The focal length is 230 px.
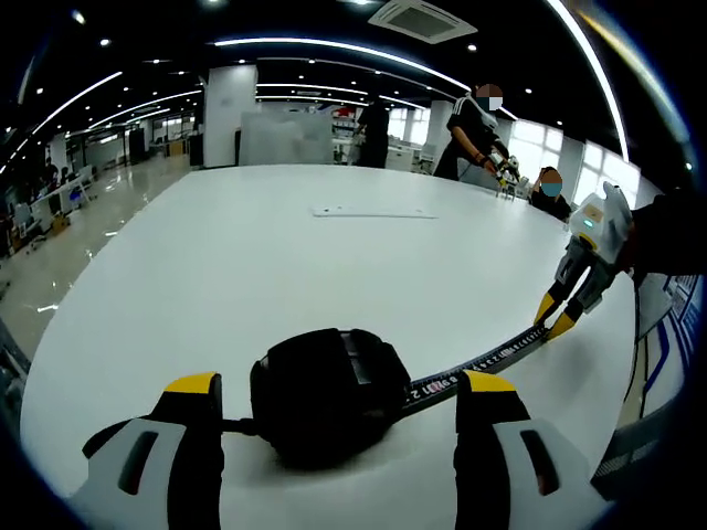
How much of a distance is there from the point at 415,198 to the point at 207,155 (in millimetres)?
4815

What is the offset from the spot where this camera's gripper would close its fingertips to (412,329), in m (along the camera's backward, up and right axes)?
(-0.113, -0.004, 0.063)

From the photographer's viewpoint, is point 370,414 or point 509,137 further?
point 509,137

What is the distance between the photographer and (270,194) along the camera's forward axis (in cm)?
53.4

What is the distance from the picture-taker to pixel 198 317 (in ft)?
0.654

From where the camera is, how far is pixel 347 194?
593 millimetres

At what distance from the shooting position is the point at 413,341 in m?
0.215

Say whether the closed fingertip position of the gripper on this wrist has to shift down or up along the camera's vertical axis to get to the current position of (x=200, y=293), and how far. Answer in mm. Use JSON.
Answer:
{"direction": "up", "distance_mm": 31}

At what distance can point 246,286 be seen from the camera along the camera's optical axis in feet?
0.824

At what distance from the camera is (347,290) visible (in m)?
0.268

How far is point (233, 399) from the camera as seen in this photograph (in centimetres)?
14.2

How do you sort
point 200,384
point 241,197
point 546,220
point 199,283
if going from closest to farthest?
point 200,384
point 199,283
point 241,197
point 546,220

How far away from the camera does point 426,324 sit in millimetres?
238

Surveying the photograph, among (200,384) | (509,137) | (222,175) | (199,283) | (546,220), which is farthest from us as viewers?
(509,137)

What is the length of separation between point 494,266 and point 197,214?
0.596m

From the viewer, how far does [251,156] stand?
91.3cm

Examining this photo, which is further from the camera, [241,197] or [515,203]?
[515,203]

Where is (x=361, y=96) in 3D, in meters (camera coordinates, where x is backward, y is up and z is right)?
(-4.714, 4.353, 0.342)

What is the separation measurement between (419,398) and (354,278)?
0.556 ft

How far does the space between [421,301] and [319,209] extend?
0.303 m

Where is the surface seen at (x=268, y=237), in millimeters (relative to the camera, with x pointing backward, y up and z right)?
(-350, 49, -124)

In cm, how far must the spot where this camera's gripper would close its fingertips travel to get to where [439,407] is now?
9.8

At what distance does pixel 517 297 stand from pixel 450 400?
9.38 inches

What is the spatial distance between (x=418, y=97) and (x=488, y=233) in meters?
6.326

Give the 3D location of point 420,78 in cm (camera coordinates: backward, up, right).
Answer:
(-361.1, 410.5, 155.6)

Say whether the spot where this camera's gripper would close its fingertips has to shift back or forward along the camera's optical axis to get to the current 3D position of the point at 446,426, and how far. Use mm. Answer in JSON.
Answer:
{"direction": "forward", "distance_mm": 25}

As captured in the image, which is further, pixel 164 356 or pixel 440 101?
pixel 440 101
